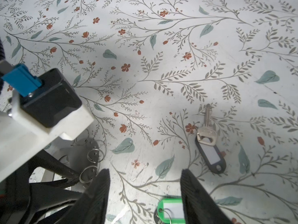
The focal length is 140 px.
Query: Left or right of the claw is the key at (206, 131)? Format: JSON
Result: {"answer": "right"}
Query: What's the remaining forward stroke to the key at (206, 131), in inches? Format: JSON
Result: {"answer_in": 3.2}
